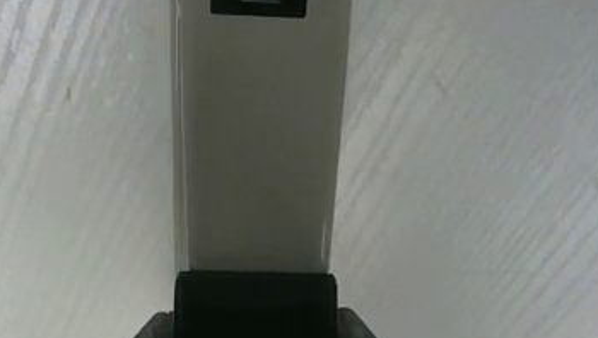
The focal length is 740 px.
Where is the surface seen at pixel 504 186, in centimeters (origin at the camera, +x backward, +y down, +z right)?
(-17.1, 0.4, 4.7)

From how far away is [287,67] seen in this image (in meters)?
0.121

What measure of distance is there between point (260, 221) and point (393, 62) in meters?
0.048

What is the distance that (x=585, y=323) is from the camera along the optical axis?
0.194 metres

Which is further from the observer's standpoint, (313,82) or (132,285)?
(132,285)

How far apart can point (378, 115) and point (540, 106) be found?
0.115 ft

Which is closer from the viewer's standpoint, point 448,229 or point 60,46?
point 60,46

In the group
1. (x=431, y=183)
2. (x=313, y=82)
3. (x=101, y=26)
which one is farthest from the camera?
(x=431, y=183)

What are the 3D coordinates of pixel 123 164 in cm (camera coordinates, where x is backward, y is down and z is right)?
(-15.9, -0.1, -3.8)

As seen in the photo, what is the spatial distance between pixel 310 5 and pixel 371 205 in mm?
64

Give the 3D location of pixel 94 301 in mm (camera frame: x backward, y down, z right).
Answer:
(-177, 33, -50)

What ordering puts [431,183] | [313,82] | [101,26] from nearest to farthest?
[313,82], [101,26], [431,183]

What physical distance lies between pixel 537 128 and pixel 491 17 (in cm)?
2.9

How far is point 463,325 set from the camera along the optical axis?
7.52 inches

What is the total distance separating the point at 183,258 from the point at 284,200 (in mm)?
22

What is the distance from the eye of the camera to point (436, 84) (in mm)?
157

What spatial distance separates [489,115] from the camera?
0.161 metres

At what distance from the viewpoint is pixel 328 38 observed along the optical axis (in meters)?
0.121

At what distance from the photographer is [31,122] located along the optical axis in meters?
0.153

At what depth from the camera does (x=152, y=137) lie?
0.157 meters

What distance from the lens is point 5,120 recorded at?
0.152 meters

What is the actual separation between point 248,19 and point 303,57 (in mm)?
11

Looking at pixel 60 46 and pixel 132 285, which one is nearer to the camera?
pixel 60 46
